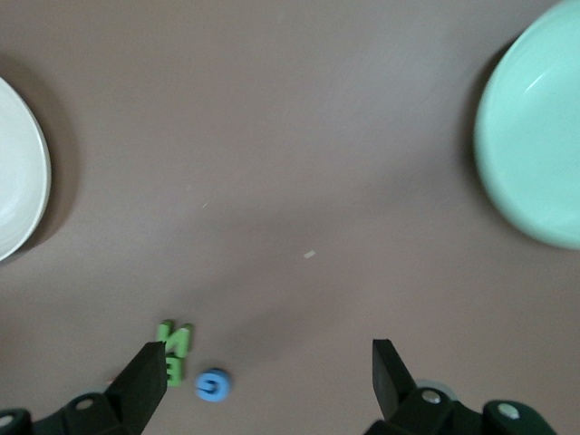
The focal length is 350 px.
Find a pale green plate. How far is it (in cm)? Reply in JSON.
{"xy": [528, 113], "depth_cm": 30.2}
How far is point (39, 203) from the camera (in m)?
0.321
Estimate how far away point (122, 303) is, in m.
0.353
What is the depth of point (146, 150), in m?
0.328
